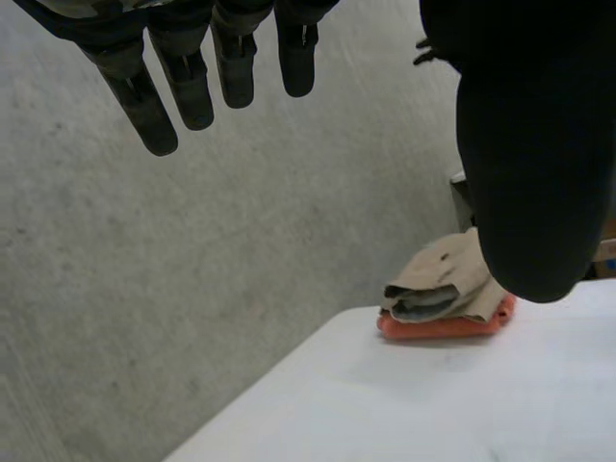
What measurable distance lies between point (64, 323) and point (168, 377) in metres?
0.194

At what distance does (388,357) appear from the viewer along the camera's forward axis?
2.118 ft

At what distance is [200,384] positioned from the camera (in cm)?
69.7

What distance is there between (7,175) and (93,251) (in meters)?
0.161

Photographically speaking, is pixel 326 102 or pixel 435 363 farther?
pixel 326 102

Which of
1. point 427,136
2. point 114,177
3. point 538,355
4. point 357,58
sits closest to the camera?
point 538,355

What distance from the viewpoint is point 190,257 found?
736 mm

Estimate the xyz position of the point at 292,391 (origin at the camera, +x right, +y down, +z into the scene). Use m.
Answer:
(-0.030, 0.281, 0.673)

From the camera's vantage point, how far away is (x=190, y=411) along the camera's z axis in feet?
2.204

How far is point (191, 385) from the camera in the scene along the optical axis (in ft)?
2.241

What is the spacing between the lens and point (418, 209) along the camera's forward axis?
1429mm

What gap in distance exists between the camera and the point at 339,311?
3.293 ft

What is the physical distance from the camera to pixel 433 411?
47.1 cm

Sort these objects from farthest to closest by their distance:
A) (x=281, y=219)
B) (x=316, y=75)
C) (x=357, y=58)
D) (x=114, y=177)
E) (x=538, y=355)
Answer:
(x=357, y=58), (x=316, y=75), (x=281, y=219), (x=114, y=177), (x=538, y=355)

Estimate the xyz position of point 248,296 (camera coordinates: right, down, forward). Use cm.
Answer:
(-12.9, 13.4, 81.1)

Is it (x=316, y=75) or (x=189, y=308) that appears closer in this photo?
(x=189, y=308)

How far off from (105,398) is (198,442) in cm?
16.9

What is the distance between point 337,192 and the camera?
1.103 metres

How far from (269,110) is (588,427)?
34.70 inches

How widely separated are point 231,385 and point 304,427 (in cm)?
24.5

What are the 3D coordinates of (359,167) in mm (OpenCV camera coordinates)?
(162, -212, 1210)

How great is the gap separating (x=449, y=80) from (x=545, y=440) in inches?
76.81

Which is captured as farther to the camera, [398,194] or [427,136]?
[427,136]
